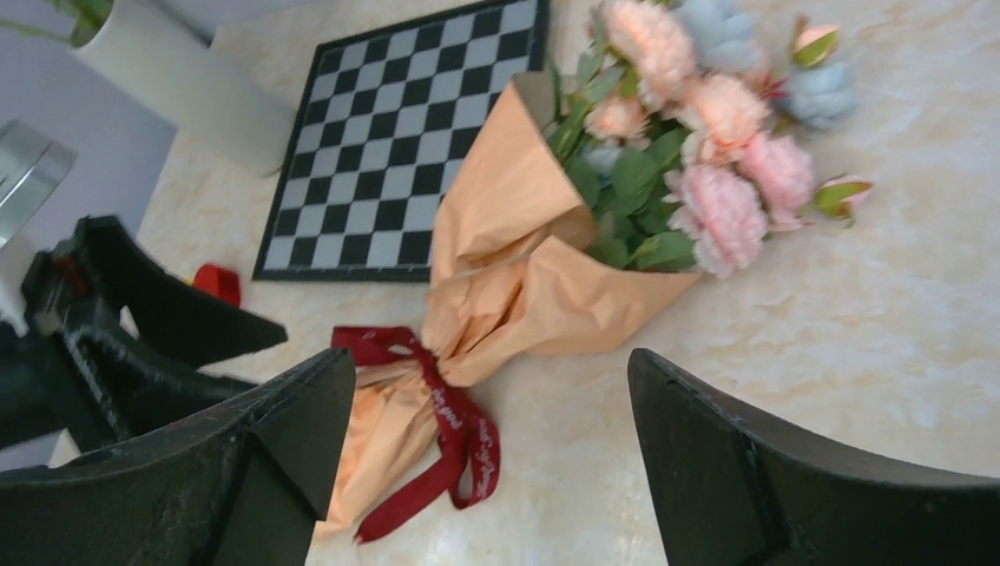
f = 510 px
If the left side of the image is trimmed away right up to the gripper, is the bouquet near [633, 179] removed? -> no
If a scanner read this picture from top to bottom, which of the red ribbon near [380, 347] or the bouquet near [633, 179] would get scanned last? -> the red ribbon
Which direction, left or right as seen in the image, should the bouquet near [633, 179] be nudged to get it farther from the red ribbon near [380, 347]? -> right
